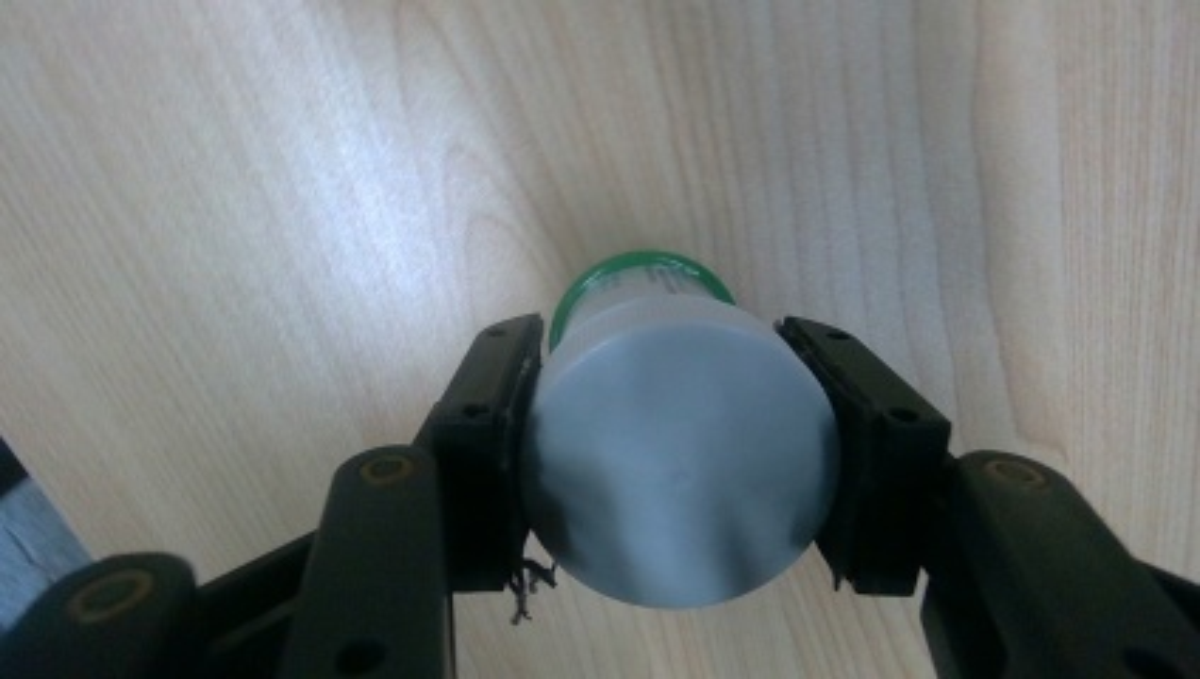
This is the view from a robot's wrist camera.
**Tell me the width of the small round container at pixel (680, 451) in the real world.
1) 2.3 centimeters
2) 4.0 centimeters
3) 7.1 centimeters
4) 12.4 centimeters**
2

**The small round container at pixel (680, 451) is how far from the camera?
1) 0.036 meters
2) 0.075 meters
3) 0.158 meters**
2

